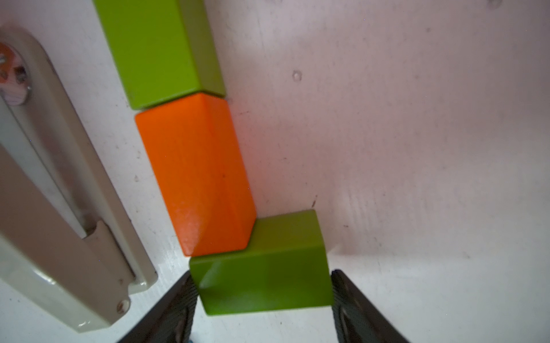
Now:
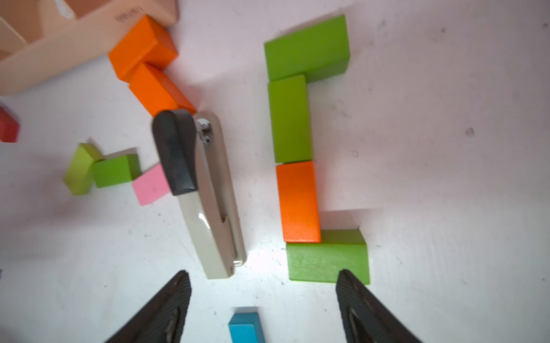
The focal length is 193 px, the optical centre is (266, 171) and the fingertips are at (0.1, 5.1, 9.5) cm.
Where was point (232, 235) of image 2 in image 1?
[119, 248]
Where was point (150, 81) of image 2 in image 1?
out of view
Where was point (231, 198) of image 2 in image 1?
[103, 189]
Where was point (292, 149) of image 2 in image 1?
[161, 78]
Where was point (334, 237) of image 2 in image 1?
[272, 233]
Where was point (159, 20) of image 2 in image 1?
out of view
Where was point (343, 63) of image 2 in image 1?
out of view
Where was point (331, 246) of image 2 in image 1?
[265, 253]
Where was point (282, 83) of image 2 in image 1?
out of view
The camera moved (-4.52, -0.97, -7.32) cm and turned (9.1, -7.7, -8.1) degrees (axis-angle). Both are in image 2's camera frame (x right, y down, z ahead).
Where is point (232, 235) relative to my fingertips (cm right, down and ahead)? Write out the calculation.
Match in image 1: (119, 248)
Lens distortion: small
Corrected for the turn = (119, 248) rotated by (-9.1, 7.7, 8.1) degrees = (137, 257)
Shift in x = 137 − 232 = -95 px
Pixels from centre = 137 − 266 = -129 px
Depth = (focal length × move right − pixels from centre × move ahead) ÷ shift = (193 × (-4.52) − (-129) × (-7.32)) ÷ (-95) = (-872.36 − 944.28) ÷ (-95) = -1816.64 ÷ (-95) = 19.1 cm
Right of the camera ≈ -3.4 cm
Down from the camera ≈ 6.0 cm
From the fingertips = (right, down, depth) − fingertips = (-3.4, 6.0, 19.1) − (0.1, 5.1, 9.5) = (-3.5, 0.9, 9.6) cm
Would the fingertips close on that exact spot? no
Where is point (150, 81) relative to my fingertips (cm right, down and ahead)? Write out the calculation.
Match in image 1: out of view, so can't triangulate
Estimated depth ≈ 18.4 cm
Right of the camera ≈ -11.1 cm
Down from the camera ≈ -8.0 cm
From the fingertips = (right, down, depth) − fingertips = (-11.1, -8.0, 18.4) − (0.1, 5.1, 9.5) = (-11.2, -13.1, 8.9) cm
Would the fingertips close on that exact spot? no
